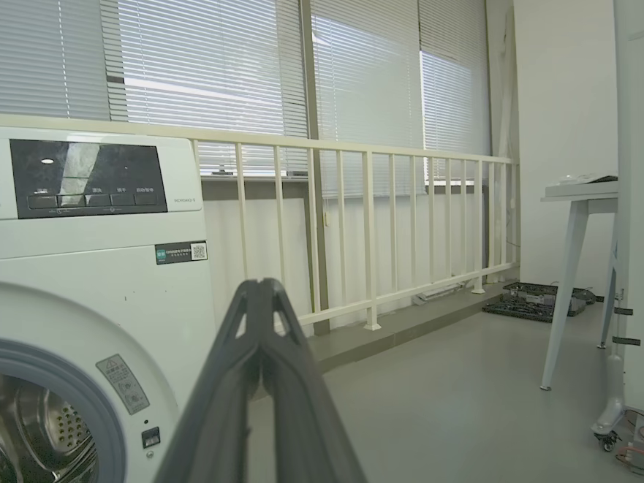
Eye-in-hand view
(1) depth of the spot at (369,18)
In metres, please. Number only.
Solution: 1.850
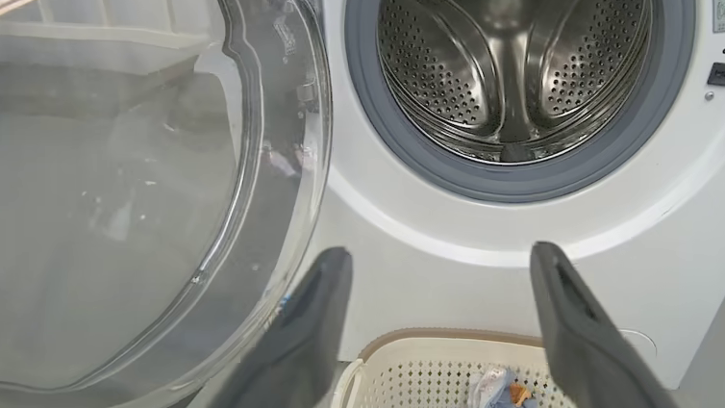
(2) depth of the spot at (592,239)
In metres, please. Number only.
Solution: 0.489
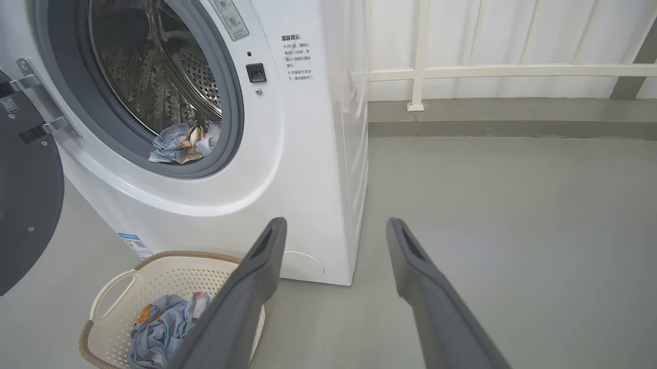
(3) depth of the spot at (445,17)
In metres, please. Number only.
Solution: 0.910
